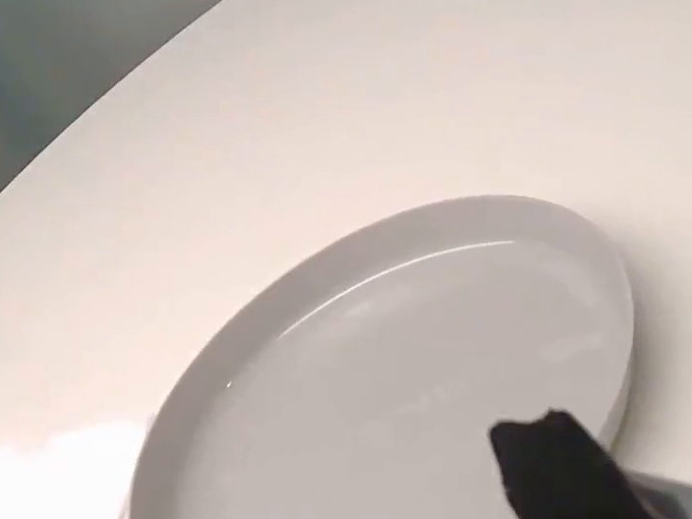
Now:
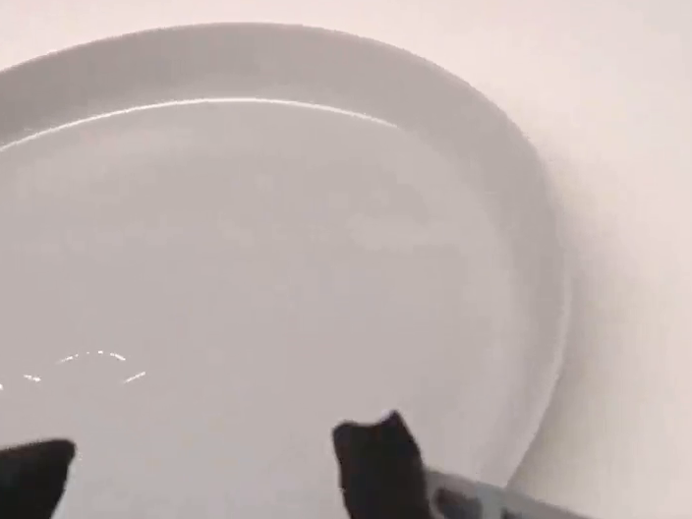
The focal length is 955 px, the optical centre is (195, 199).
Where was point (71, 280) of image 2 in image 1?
[342, 399]
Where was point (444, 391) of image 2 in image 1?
[576, 389]
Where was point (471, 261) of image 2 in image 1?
[577, 312]
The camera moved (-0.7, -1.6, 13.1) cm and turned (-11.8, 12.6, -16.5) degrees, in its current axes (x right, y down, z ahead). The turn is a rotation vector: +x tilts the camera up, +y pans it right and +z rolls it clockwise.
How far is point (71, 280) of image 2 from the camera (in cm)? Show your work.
Match in image 1: (342, 399)
Lens distortion: small
With the camera's turn undone = (342, 399) rotated by (11.8, -12.6, 16.5) degrees = (99, 204)
Shift in y = 204 - 280 = -76 px
Pixels from centre = 204 - 199 = 5 px
Depth = (focal length · move down - pixels from centre · move ahead) / shift = (955 · (-1.6) - 5 · 13.1) / (-76) = (-1528 - 65.5) / (-76) = -1593.5 / (-76) = 21.0 cm
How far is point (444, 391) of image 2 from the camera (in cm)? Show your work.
Match in image 1: (576, 389)
Lens distortion: too large to triangulate
Estimated depth ≈ 16.3 cm
